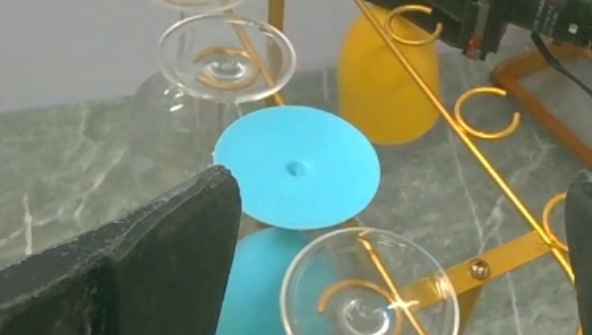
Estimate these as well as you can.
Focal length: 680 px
1. Give me the range from the camera to the point at (202, 267). Use cm. Return JSON.
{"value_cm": 13}
2. Distance from camera to the point at (444, 48) minus distance to the point at (204, 288): what is it? Use cm. Return JSON.
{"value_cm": 79}
3. Which is farther out, the point at (321, 24) or the point at (468, 233)? Return JSON.
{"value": "point at (321, 24)"}
4. Given the point at (584, 13) and the point at (297, 3), return the one farther from the camera. Return JSON.
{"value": "point at (297, 3)"}
5. How far does the point at (204, 288) sit from the point at (584, 13)? Use cm. Return JSON.
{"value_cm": 32}
